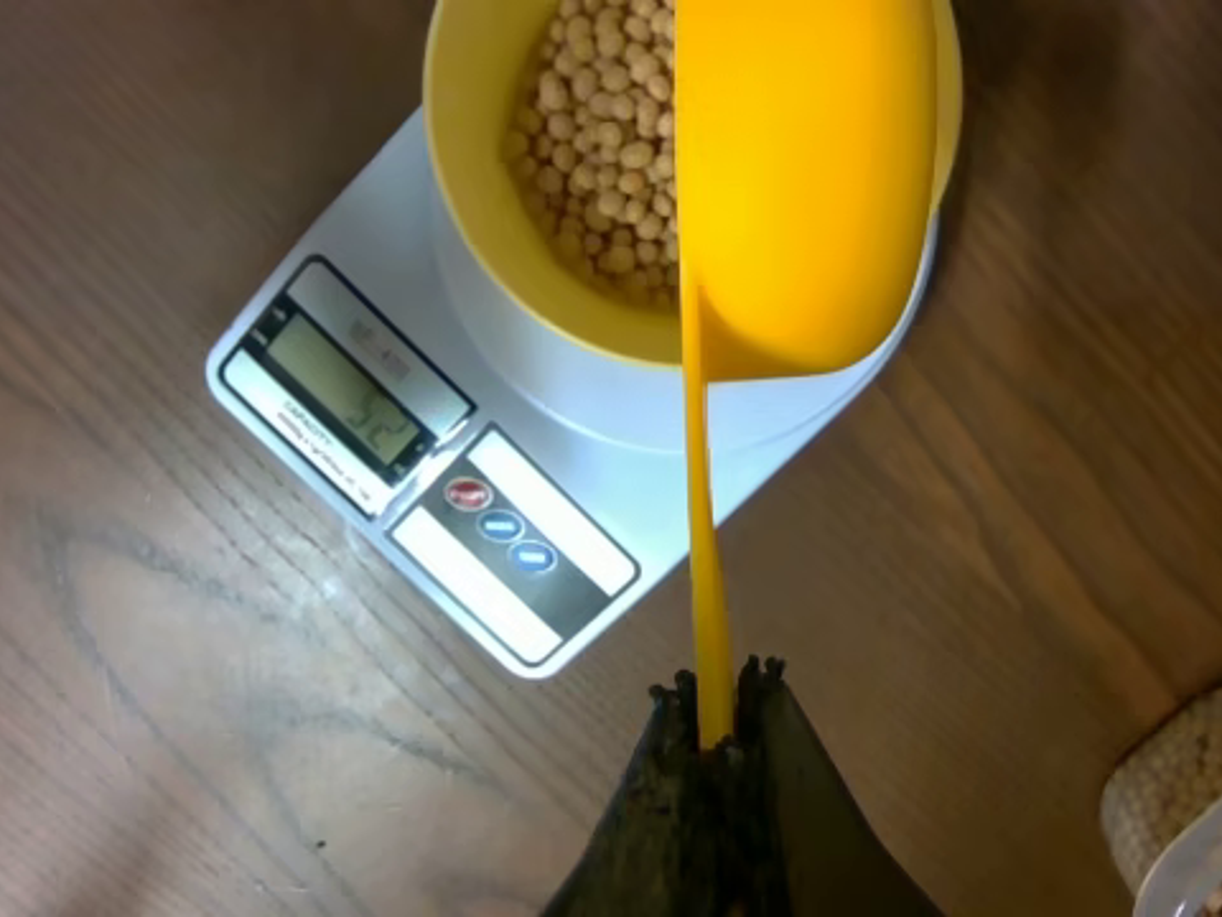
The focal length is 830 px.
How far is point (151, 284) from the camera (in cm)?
27.1
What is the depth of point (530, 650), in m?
0.277
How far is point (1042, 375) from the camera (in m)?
0.277
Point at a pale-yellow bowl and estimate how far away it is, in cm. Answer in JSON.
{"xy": [462, 87], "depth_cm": 19.1}
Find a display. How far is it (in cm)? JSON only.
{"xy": [355, 398], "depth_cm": 25.9}
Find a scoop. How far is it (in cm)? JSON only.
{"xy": [800, 72], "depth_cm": 9.0}
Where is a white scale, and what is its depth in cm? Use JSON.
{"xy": [479, 436], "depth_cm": 25.9}
